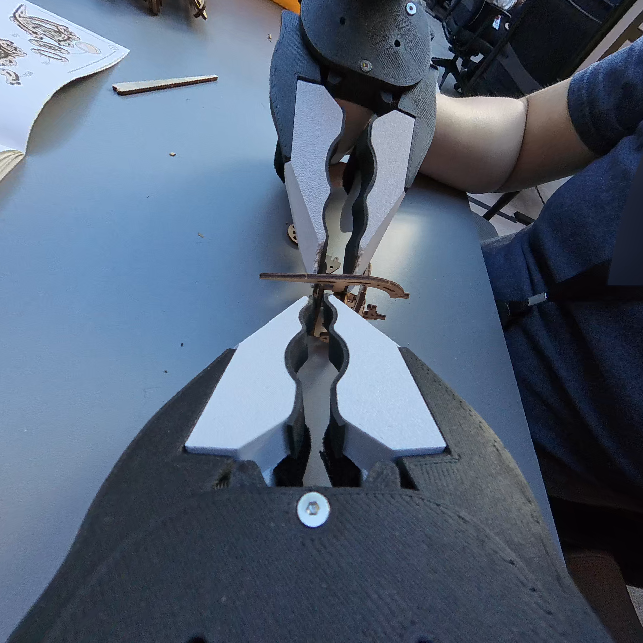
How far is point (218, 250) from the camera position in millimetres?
179

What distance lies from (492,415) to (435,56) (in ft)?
13.876

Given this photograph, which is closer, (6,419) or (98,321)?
(6,419)

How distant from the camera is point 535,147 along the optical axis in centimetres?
31.1

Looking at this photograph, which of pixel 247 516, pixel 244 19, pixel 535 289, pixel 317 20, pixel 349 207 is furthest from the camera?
pixel 244 19

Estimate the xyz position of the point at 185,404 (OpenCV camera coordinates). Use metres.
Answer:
(-0.038, 0.023, 0.075)

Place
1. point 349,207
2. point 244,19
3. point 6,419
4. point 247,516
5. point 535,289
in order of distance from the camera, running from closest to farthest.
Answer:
point 247,516, point 6,419, point 349,207, point 535,289, point 244,19

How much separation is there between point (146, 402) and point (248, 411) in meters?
0.085

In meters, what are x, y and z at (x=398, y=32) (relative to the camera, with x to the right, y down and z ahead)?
(0.040, -0.151, 0.142)

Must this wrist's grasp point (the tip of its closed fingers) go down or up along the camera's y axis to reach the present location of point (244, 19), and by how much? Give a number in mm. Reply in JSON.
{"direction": "up", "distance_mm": 353}

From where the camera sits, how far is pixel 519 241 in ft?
1.013

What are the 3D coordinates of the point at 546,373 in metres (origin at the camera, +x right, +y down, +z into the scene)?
(0.203, 0.047, 0.244)

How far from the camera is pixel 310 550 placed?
0.148ft

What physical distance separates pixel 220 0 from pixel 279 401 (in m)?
0.490

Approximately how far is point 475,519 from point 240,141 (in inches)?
11.12

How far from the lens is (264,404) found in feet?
0.248

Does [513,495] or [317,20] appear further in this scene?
[317,20]

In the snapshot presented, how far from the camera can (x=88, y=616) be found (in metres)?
0.039

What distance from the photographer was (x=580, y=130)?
280 millimetres

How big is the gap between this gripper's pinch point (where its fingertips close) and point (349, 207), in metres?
0.081

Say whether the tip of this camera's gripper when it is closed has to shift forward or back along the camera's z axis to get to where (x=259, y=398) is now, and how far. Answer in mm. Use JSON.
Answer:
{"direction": "back", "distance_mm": 76}

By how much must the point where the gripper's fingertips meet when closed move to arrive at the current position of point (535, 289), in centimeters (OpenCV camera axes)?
(20.7, -1.6, 10.7)

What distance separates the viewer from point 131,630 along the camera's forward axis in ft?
0.124

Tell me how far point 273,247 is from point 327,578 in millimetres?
186

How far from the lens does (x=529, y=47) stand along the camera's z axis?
1661mm

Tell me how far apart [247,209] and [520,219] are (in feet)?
8.294

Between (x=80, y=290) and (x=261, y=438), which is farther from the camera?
(x=80, y=290)
